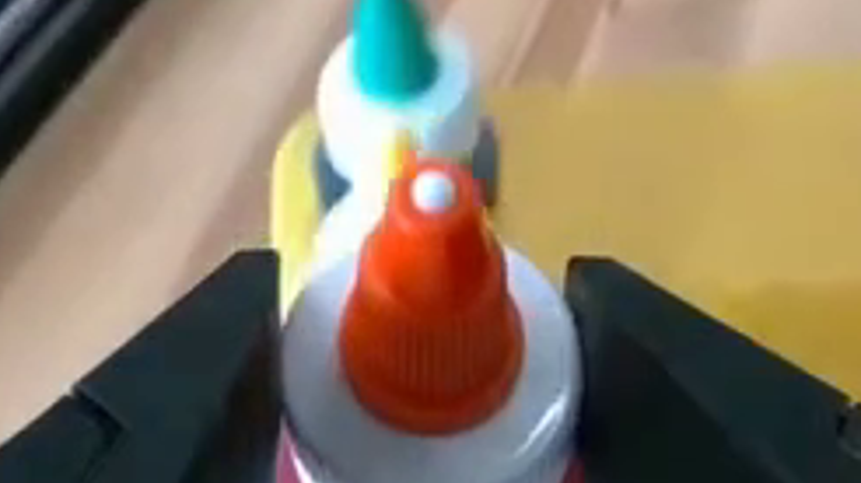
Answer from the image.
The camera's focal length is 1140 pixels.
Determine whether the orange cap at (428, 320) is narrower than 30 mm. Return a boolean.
True
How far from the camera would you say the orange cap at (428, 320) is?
The orange cap at (428, 320) sits about 3 in away.
